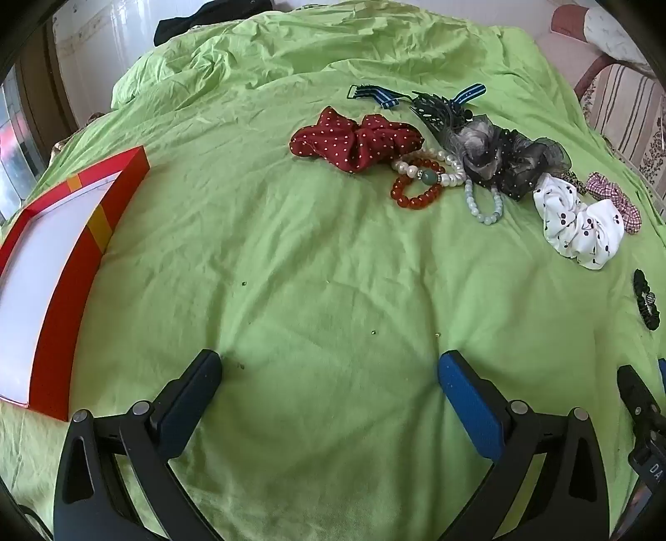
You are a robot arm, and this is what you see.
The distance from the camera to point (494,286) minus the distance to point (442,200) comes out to -4 cm.
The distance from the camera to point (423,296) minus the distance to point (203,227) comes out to -3 cm.
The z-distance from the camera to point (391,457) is 7 cm.
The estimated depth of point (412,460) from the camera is 7 cm.
